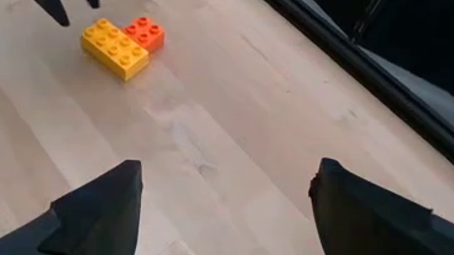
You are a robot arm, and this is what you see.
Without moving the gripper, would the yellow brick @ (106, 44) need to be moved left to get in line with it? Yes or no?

no

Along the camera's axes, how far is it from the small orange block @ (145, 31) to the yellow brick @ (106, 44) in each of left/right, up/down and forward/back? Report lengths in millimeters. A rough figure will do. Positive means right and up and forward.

[-35, -15, -16]

